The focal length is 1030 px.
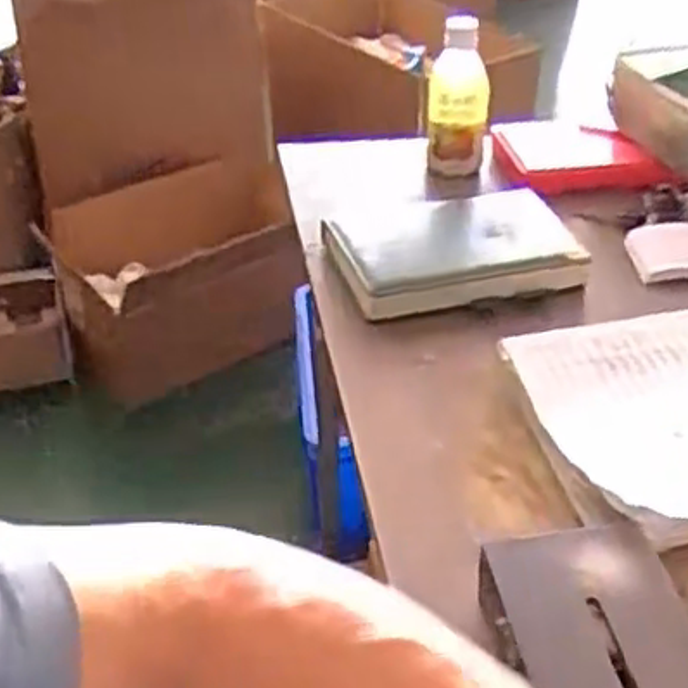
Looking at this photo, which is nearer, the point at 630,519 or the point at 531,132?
the point at 630,519

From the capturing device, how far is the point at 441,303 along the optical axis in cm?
84.7

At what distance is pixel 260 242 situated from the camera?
5.683 feet

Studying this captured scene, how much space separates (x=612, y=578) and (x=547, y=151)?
1.978 ft

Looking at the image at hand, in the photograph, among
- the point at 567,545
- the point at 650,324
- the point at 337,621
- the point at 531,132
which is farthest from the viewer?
the point at 531,132

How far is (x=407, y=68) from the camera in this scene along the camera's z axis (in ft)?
6.508

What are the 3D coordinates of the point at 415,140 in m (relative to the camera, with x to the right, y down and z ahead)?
(0.075, -0.204, 1.052)

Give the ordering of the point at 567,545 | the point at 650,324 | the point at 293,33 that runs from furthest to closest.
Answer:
1. the point at 293,33
2. the point at 650,324
3. the point at 567,545

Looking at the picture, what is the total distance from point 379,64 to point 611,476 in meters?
1.471

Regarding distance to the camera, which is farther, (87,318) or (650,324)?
(87,318)

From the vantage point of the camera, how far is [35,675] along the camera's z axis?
0.911 feet

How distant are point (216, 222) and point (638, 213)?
908 millimetres

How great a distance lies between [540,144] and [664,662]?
2.131ft

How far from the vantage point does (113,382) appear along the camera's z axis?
186.7cm

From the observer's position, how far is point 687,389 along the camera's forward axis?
72.8cm

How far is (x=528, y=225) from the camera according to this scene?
0.894m

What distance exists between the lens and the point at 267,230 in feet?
5.645

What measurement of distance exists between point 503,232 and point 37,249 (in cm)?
107.4

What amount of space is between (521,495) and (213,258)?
1083mm

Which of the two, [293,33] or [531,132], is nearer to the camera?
[531,132]

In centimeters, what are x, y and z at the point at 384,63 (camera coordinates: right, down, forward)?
(8.3, -53.2, 199.5)

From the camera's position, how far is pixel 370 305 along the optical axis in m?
0.839

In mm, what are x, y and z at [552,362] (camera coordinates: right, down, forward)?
(155, 14, 753)
